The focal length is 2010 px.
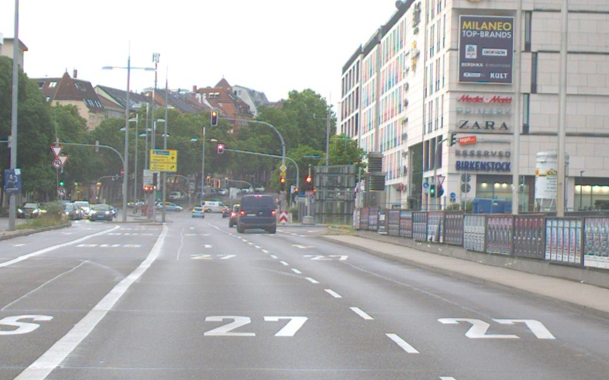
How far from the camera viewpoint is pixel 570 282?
34802 millimetres

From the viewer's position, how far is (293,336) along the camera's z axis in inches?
881

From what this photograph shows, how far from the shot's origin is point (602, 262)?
35.8 metres

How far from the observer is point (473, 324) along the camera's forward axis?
25.0m

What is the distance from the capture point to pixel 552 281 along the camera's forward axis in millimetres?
35475

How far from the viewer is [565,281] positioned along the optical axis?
116ft

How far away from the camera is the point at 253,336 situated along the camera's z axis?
22.3 m

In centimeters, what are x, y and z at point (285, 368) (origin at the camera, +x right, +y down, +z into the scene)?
(-17, 160, 1805)

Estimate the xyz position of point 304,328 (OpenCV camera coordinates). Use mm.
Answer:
(3, 1648, 24021)

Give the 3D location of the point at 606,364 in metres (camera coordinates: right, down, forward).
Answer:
(2.89, 1.66, 19.24)

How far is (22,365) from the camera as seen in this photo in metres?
18.5

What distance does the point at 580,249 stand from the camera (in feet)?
125
